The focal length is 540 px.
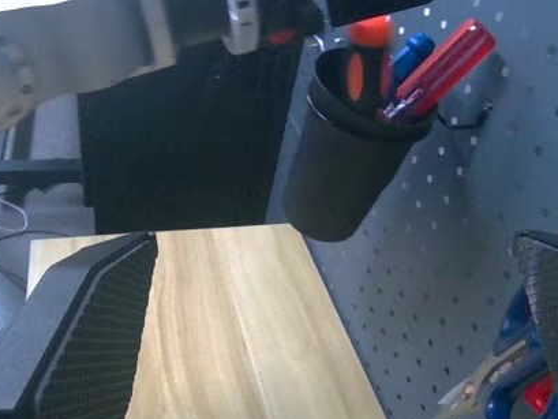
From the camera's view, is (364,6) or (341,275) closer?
(364,6)

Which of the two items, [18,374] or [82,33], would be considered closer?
[18,374]

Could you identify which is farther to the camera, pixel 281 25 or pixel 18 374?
pixel 281 25

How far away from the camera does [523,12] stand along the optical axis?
28.9cm

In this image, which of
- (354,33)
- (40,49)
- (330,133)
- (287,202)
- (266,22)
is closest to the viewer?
(40,49)

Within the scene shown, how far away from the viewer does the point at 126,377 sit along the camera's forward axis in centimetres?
8.7

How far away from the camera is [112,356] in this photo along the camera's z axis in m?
0.08

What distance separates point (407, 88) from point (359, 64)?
0.05 meters

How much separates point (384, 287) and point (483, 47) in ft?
0.75

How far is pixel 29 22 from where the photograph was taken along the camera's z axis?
0.20m

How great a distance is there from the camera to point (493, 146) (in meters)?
0.32

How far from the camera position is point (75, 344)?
6.9 centimetres

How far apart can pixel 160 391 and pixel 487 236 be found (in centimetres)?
28.5

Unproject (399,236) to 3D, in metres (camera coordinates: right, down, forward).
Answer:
(0.096, 0.022, 0.431)

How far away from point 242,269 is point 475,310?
282mm

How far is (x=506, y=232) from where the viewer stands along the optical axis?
312 millimetres

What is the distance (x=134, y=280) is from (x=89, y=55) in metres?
0.15

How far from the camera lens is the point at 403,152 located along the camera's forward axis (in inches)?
12.58

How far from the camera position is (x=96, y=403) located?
75mm

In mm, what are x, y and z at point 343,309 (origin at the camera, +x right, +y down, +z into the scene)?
(64, 99, 542)

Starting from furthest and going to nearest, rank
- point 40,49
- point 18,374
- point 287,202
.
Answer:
point 287,202 → point 40,49 → point 18,374

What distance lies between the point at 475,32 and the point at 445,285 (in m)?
0.17

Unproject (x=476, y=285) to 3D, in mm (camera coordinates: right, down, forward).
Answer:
(125, 48, 341)
